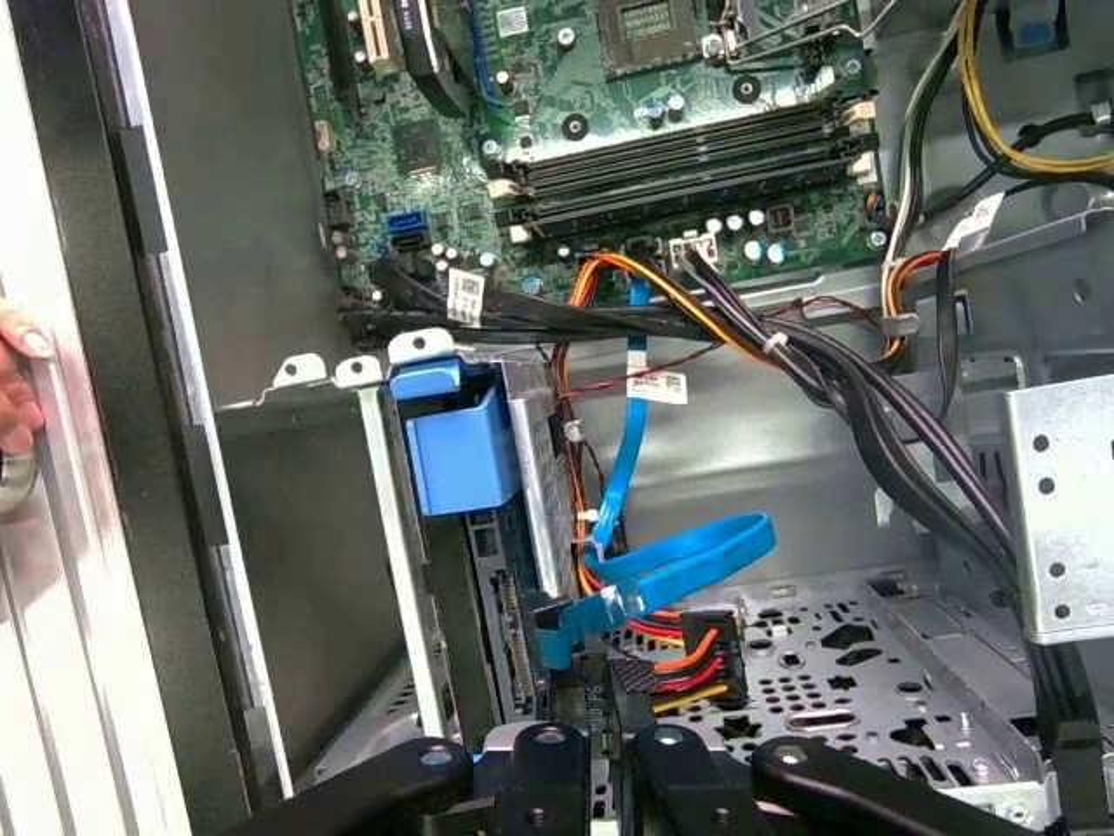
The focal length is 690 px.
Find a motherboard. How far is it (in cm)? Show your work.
Pixel: (505, 140)
Edge pixels: (317, 149), (876, 149)
Apparent size = 876 - 317 = 559 px
Real size: about 24.2 cm
Depth = focal length * real size / apparent size = 690 * 24.2 / 559 = 29.9 cm
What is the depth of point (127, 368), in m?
0.17
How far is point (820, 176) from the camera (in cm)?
28.1
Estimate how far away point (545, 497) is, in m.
0.20
